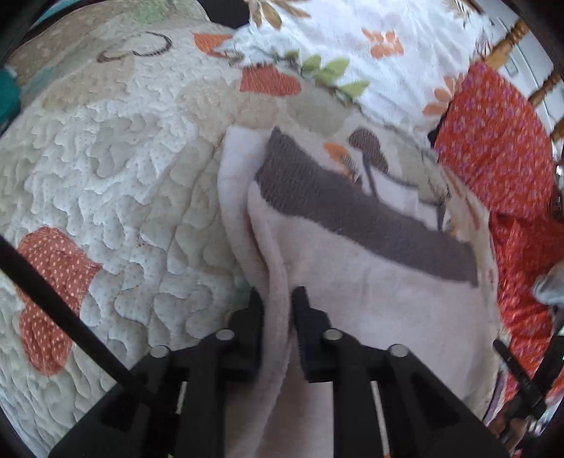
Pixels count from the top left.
measured distance the garment at (370,299) to point (136,242) (cm)	16.2
straight-line distance point (222,304) to point (307,420) (cm)	9.0
direct distance point (104,208)–point (325,277) (cm)	15.2
measured distance point (425,78) to point (165,191) (cm)	40.8
